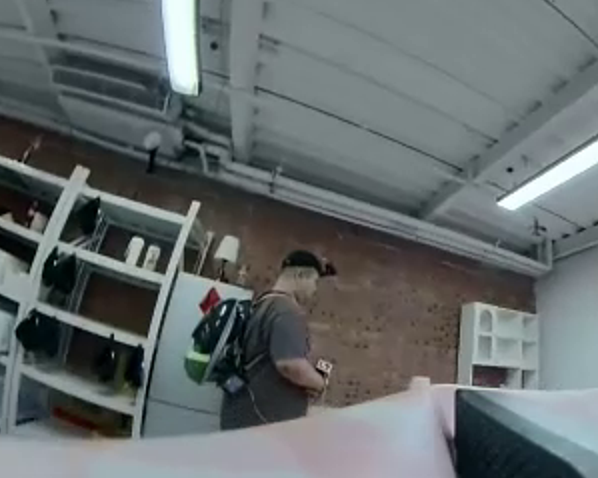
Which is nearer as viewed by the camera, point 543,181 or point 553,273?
point 543,181

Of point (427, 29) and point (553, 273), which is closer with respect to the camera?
point (427, 29)

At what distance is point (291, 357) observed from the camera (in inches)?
48.00

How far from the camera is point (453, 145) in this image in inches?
82.72

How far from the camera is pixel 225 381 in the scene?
52.99 inches

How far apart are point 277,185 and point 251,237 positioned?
526 millimetres

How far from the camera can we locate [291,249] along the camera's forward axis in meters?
2.912

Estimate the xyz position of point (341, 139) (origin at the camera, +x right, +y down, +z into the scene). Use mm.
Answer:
(314, -839, 2512)

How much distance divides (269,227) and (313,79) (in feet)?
4.546

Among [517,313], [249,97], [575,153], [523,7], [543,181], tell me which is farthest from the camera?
[517,313]

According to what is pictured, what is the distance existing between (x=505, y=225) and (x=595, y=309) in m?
1.442

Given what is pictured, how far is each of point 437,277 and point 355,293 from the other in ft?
3.096

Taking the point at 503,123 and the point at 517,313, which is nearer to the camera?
the point at 503,123

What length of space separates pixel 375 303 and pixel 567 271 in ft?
7.932

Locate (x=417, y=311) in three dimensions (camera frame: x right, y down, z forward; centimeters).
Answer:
(113.9, 73.8, 282.9)

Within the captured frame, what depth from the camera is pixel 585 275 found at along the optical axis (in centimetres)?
230.5

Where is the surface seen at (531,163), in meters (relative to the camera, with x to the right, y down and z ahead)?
(1.801, -0.669, 1.900)

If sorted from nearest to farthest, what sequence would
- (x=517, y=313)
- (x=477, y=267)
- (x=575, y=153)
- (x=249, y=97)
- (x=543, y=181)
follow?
(x=575, y=153), (x=543, y=181), (x=249, y=97), (x=517, y=313), (x=477, y=267)

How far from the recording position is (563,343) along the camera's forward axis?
236.5 cm

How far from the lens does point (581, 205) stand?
2.041 meters

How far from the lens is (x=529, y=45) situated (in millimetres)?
1171

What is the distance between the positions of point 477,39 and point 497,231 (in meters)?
2.424

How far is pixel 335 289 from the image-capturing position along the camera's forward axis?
9.287 ft
